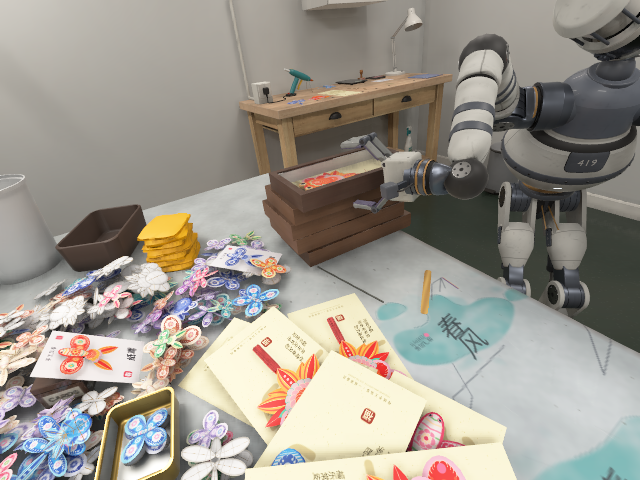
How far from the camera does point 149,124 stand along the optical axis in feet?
6.726

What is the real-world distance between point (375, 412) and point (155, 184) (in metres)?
2.226

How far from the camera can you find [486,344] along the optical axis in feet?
1.863

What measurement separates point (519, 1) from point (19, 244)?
3064 mm

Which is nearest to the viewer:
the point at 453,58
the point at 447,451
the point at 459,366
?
the point at 447,451

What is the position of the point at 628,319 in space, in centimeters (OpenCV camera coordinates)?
(139.0, 35.8, 146.1)

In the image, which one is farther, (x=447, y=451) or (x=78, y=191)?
(x=78, y=191)

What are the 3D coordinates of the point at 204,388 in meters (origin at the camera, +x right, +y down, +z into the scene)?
(-0.193, 0.248, 0.542)

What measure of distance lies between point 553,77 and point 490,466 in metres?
2.719

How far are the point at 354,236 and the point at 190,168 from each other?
183.4 cm

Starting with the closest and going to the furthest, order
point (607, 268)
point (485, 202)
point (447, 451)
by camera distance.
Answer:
point (447, 451) < point (607, 268) < point (485, 202)

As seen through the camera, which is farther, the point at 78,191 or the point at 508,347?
the point at 78,191

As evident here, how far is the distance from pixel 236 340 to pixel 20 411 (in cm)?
36.8

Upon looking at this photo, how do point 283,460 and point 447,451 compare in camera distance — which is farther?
point 283,460

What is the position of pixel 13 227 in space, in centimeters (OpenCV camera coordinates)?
(-77.2, -3.1, 81.7)

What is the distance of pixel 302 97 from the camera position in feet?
7.122

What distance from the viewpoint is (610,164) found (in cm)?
86.2

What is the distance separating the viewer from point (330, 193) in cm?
70.8

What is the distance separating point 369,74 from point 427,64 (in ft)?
2.122

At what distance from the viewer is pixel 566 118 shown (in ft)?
2.655

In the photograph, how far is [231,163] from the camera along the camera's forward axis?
2.439 metres

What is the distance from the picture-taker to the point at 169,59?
1973mm

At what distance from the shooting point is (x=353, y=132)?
115.78 inches
